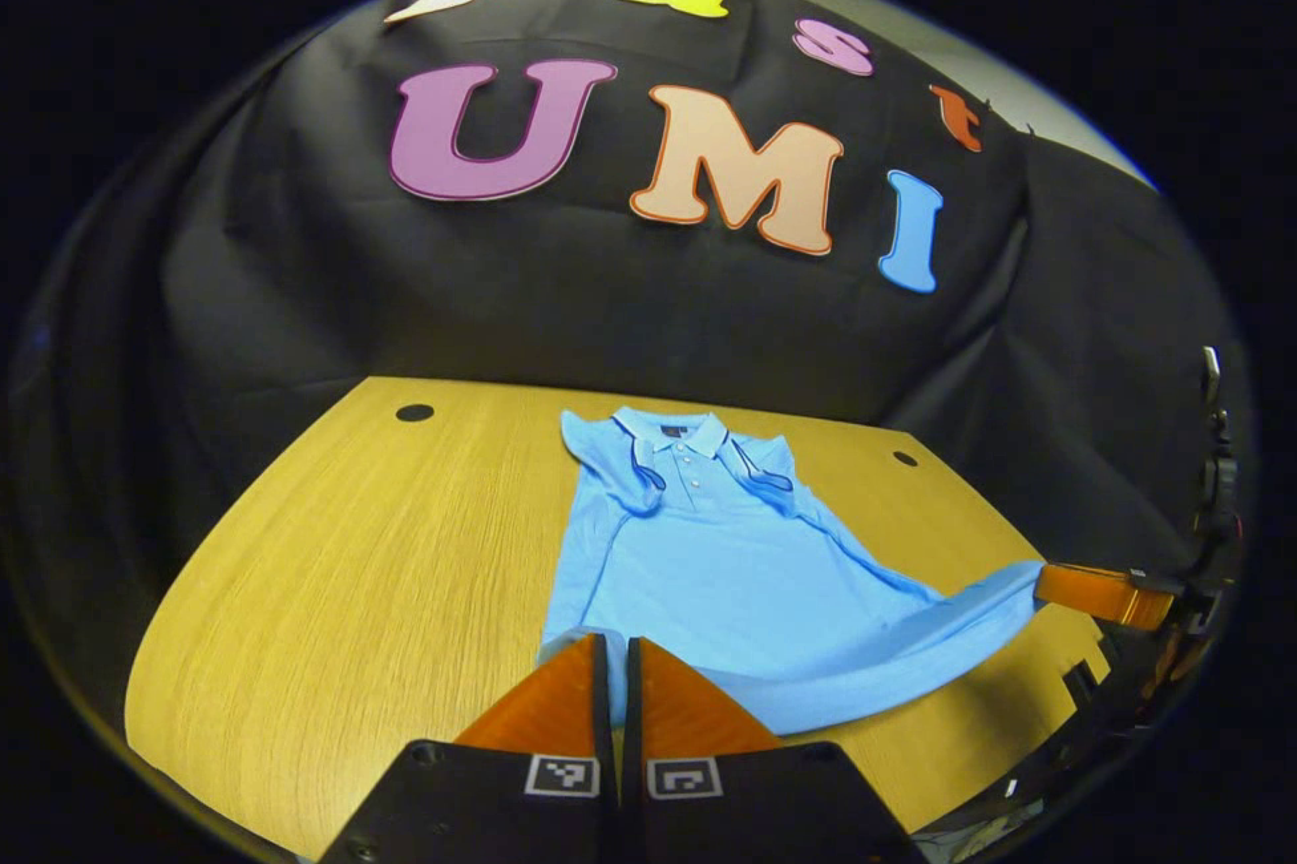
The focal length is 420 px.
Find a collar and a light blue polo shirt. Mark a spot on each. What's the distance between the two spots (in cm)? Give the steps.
Collar: at (704, 437), depth ≈ 55.0 cm
Light blue polo shirt: at (715, 566), depth ≈ 35.1 cm
Offset in the image plane ≈ 14.7 cm
Depth offset = 55.0 - 35.1 = 19.9 cm
Straight-line distance = √(offset in the image plane² + depth offset²) = √(14.7² + 19.9²) = 24.7 cm
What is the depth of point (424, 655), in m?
0.234
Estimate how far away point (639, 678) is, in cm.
11.4
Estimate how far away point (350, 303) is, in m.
0.491
